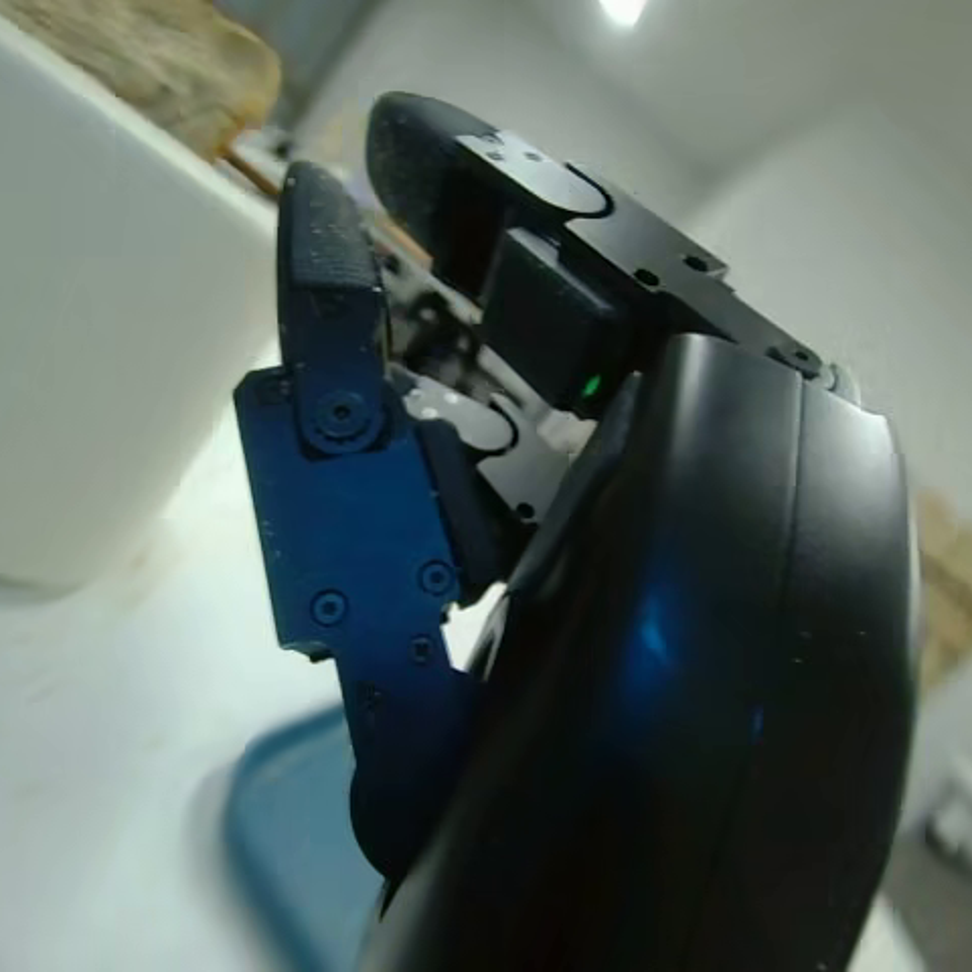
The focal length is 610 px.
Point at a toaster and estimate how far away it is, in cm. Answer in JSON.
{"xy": [37, 345], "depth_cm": 17.2}
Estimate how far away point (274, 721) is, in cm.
23.9
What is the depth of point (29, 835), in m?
0.158
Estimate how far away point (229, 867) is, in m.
0.185
